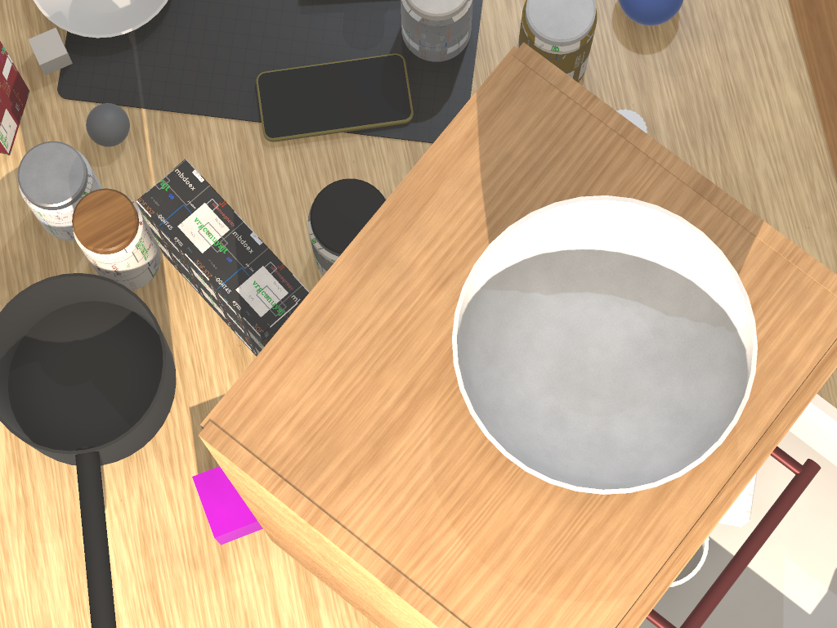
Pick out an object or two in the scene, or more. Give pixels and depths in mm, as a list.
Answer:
- box [221,256]: 1730 mm
- ball [108,124]: 1917 mm

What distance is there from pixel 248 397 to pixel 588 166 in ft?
0.89

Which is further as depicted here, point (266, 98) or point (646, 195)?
point (266, 98)

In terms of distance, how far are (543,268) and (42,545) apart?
782 mm

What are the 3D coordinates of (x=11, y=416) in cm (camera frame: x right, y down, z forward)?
(-38.7, 9.8, 187.4)

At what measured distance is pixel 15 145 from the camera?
1.96 m

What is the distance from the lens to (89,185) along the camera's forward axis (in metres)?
1.84

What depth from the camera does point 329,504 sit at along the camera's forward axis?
1.25m

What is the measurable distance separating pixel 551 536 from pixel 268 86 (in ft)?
2.74

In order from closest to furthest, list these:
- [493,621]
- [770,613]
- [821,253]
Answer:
[493,621] → [770,613] → [821,253]

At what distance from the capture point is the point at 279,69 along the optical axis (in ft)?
6.44

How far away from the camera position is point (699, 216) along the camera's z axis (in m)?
1.29

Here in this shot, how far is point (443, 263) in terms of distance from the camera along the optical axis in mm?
1286

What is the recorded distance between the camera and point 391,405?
1265 mm

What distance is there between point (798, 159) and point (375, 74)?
1.406 feet

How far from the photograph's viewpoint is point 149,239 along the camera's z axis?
1.85 meters

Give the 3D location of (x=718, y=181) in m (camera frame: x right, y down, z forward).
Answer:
(0.297, -0.131, 1.946)

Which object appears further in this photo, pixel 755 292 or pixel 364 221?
pixel 364 221
